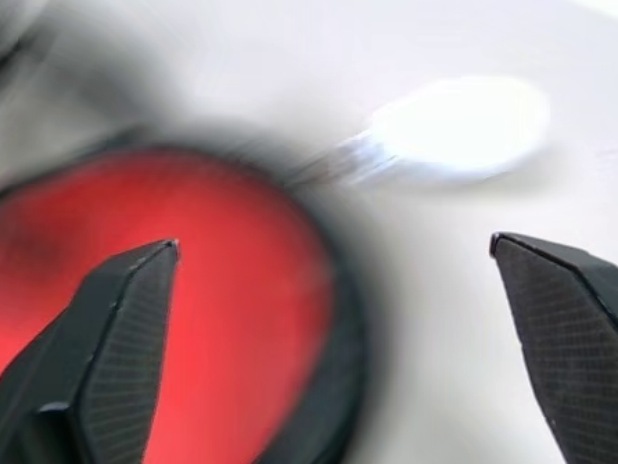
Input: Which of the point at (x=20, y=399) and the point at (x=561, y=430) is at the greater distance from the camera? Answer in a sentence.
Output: The point at (x=561, y=430) lies farther out.
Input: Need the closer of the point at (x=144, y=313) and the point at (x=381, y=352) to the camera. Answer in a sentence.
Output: The point at (x=144, y=313) is closer to the camera.
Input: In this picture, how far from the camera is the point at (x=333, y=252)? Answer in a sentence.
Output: It's 229 mm away.
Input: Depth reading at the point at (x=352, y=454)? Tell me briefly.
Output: Roughly 189 mm.
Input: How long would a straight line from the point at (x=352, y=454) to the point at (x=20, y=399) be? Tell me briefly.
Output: Approximately 148 mm.
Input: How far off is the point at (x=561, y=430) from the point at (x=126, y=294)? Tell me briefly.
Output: Straight line: 68 mm.
